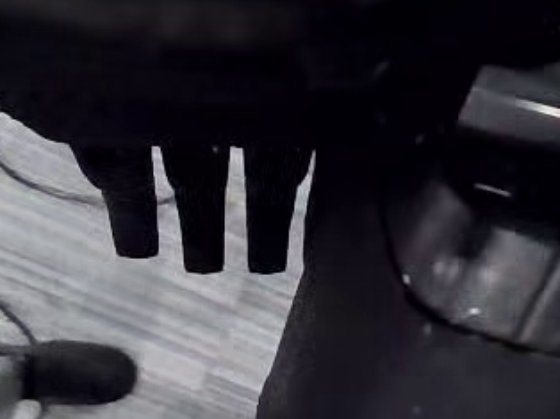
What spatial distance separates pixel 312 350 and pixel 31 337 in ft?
1.934

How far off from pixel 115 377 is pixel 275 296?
203 mm

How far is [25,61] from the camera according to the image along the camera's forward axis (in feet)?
0.191

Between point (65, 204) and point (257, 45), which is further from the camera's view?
point (65, 204)

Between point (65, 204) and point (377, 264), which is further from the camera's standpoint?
point (65, 204)

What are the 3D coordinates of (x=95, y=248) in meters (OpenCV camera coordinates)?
(-0.205, 0.046, 0.606)

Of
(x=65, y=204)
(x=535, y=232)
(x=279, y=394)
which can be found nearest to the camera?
(x=535, y=232)

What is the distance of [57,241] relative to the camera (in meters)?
0.600

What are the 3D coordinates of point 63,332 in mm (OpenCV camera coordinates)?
(-238, 136, 582)

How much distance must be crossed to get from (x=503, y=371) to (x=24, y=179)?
0.633m

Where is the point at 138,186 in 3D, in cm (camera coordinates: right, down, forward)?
(-3.2, -0.5, 12.7)

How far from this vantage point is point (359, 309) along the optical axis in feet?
0.201

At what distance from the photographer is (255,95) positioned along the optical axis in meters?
0.064

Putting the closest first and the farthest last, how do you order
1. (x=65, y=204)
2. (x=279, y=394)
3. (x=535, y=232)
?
1. (x=535, y=232)
2. (x=279, y=394)
3. (x=65, y=204)

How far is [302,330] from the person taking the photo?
0.073 metres

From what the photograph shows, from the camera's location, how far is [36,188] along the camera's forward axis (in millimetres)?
608

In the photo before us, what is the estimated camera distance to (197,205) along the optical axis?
0.153 metres

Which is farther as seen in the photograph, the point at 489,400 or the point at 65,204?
the point at 65,204

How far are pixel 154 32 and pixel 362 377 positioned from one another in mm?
42

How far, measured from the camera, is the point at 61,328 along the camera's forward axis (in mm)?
582

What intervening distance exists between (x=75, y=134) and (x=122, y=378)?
542 millimetres

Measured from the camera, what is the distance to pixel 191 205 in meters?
0.154

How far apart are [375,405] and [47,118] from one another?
57 mm
